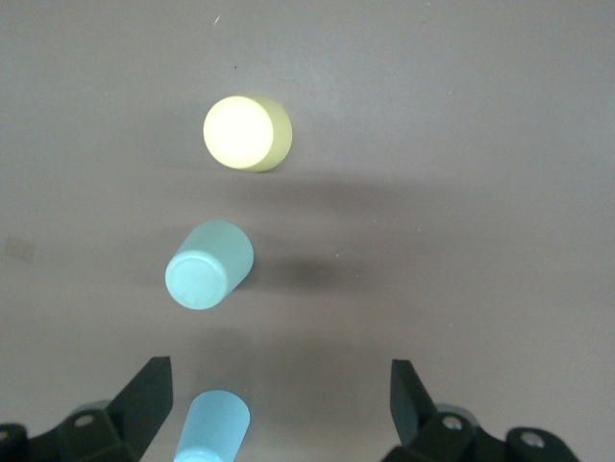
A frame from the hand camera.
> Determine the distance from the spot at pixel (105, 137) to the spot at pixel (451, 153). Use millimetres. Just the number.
353
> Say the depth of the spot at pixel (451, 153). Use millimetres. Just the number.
375
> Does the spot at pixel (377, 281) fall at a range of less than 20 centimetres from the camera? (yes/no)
No.
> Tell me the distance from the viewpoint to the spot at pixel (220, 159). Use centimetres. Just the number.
30.2
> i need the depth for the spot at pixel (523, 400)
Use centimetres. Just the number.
44.6
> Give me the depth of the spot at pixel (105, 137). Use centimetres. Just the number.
37.8
